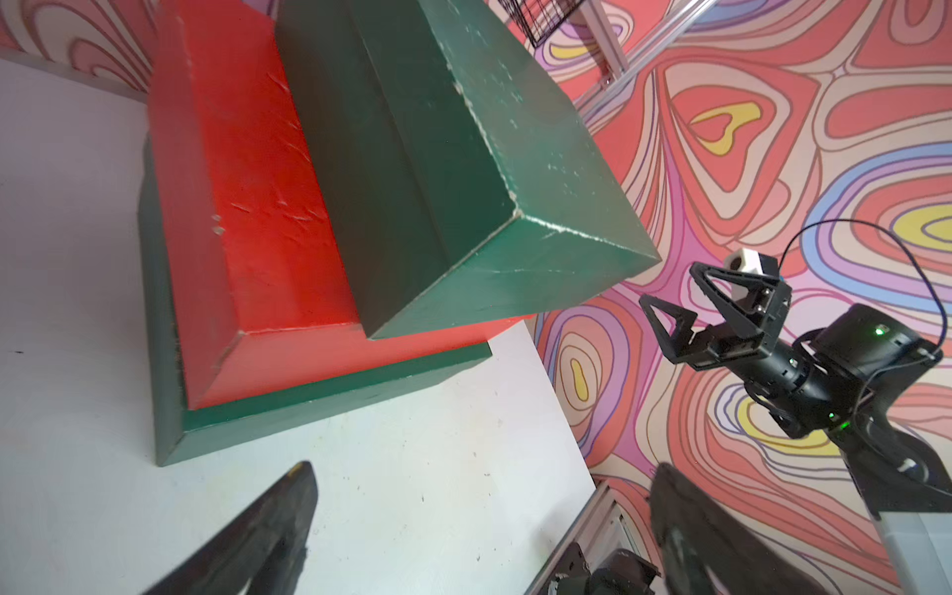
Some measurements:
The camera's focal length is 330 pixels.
how far is the green shoebox seen at x=484, y=219 off the gripper centerline, left or right? Right 0.3 centimetres
how far till the fingertips are even with the green shoebox seen at x=484, y=219 7.0 centimetres
How far is the green shoebox seen at x=484, y=219 from the tool's pointing line, up or down, in the wrist camera image? Up 5.2 centimetres
